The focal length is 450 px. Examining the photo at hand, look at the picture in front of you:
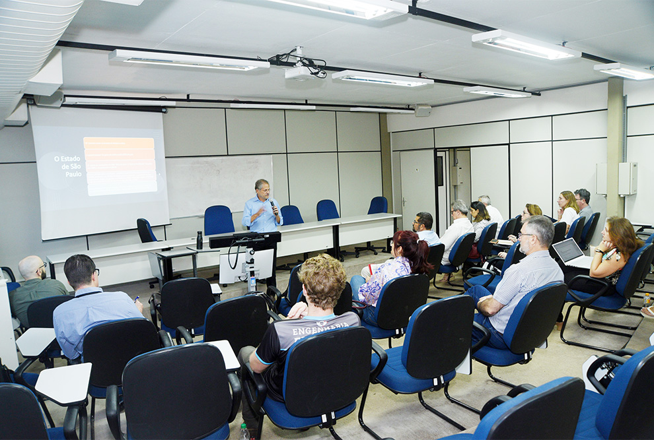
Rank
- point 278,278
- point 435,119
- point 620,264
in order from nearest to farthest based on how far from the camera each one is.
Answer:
point 620,264 → point 278,278 → point 435,119

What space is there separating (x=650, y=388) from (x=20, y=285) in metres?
4.52

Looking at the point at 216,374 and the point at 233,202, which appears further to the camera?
the point at 233,202

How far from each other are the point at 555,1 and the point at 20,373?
14.4 ft

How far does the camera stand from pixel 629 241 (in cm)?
376

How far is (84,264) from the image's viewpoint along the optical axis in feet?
9.42

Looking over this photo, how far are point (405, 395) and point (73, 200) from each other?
5437 millimetres

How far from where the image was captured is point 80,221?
21.2 ft

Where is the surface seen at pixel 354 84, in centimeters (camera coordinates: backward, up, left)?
(-640, 194, -39)

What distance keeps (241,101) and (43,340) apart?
17.7ft

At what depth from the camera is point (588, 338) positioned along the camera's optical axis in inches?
163

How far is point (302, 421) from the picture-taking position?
7.11 feet

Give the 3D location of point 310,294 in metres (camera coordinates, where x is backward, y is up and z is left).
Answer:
(-2.31, -0.39, 0.09)

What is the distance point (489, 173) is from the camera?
346 inches

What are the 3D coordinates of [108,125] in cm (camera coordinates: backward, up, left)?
(-657, 139, 321)

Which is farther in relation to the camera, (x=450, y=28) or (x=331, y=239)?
(x=331, y=239)

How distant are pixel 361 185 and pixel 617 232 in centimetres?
645

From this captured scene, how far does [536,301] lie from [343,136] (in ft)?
24.4

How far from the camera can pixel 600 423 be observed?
1.81 m

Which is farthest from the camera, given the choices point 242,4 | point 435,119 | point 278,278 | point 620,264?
point 435,119

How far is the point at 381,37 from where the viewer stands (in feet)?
13.5

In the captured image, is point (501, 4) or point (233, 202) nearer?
point (501, 4)

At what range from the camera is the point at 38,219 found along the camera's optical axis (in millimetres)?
6441
